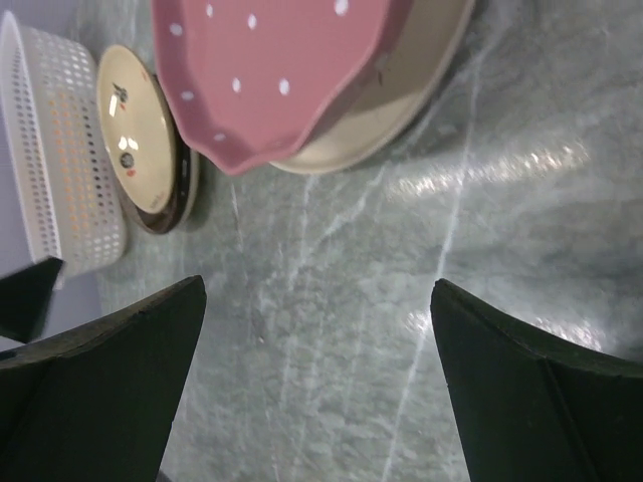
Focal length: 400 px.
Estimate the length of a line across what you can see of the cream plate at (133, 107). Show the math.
Physical span ≈ 14.9 cm
Edge pixels: (116, 45), (158, 212)
Apparent span = √((158 − 116)² + (212 − 45)²) = 172 px
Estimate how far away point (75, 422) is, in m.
0.076
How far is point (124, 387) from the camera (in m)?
0.094
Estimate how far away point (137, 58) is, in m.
0.320
